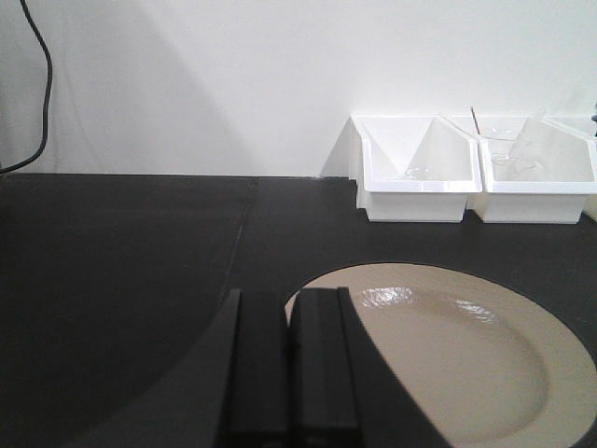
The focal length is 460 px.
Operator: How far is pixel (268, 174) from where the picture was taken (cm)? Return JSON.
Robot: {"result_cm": 85.2}
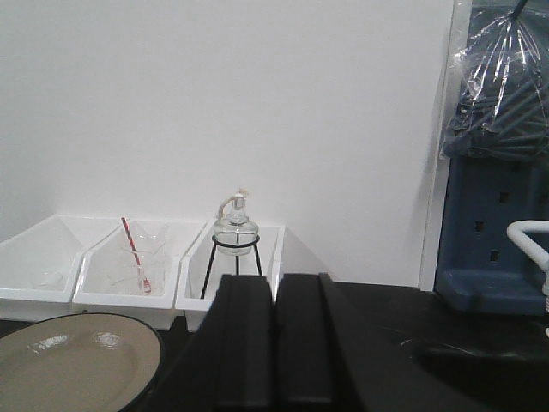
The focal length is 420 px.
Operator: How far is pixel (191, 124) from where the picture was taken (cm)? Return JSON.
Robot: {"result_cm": 80.4}
